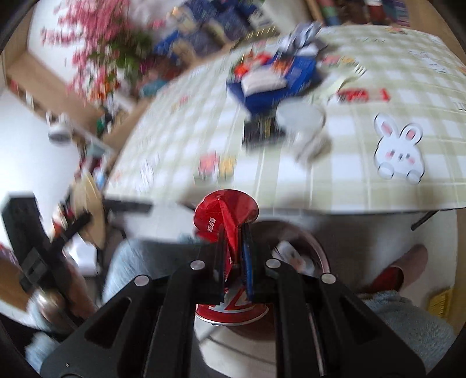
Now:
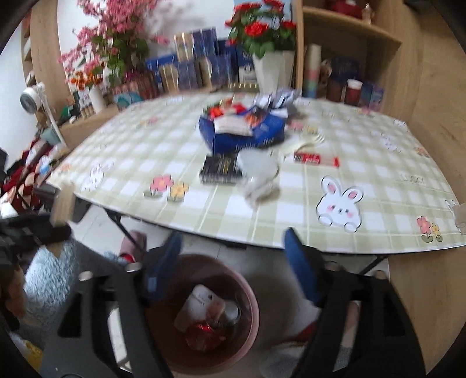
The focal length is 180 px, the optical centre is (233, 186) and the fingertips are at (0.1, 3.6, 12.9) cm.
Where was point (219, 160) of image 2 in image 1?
[258, 124]
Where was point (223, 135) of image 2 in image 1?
[254, 95]
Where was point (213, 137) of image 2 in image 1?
[244, 100]
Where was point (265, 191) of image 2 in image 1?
[315, 147]
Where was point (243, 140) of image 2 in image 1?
[278, 92]
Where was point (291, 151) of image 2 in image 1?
[334, 91]
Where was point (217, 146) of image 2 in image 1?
[252, 108]
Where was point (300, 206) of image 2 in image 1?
[356, 157]
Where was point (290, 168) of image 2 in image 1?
[337, 112]
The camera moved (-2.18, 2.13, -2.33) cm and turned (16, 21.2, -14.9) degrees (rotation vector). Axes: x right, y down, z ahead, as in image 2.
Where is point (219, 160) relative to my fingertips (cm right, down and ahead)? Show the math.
In image 1: (258, 124)
Lens distortion: too large to triangulate
Depth by eye ≈ 27.9 cm
Right of the camera = (x - centre x) × depth / focal length = (219 - 233) × 27.9 / 180 = -2.2 cm
Down from the camera = (y - centre y) × depth / focal length = (160 - 186) × 27.9 / 180 = -4.0 cm
From the fingertips = (right, down, depth) - fingertips = (-2.2, -4.0, 27.9) - (0.1, 3.6, 12.9) = (-2.3, -7.6, 15.0) cm
If I closed now, would that point be between the fingertips? no
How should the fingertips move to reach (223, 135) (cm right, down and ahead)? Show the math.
In image 1: (254, 95)
Lens distortion: too large to triangulate
Depth by eye ≈ 29.7 cm
Right of the camera ≈ -1.7 cm
Down from the camera ≈ -8.7 cm
From the fingertips = (right, down, depth) - fingertips = (-1.7, -8.7, 29.7) - (0.1, 3.6, 12.9) = (-1.8, -12.3, 16.8) cm
If I closed now, would that point be between the fingertips? no
